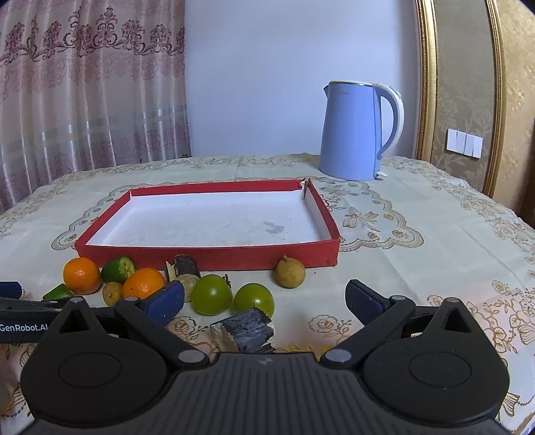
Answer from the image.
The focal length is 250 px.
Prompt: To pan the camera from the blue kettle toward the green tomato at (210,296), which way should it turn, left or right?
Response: left

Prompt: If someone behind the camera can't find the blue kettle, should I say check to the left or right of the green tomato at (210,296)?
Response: right

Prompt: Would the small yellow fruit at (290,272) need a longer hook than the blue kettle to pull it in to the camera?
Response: no

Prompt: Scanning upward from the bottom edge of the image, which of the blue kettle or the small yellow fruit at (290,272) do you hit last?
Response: the blue kettle

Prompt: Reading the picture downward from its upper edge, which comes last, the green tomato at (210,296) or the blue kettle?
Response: the green tomato

